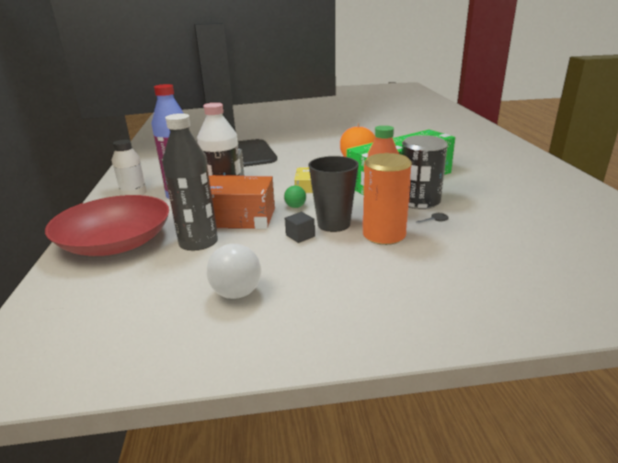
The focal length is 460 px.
Prompt: What is the distance between the camera and the box at (243, 201)? Use millimetres. Answer in JSON.
Response: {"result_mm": 709}

Prompt: What is the distance between the camera and the bowl at (108, 224)? Use millimetres. Answer in JSON.
Response: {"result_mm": 746}

Prompt: What is the distance between the camera and the can at (425, 170)? Use millimetres. Answer in JSON.
Response: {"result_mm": 736}

Prompt: What is the distance between the camera and the spot at (564, 93)? Use millimetres. Answer in JSON.
Response: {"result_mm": 2186}

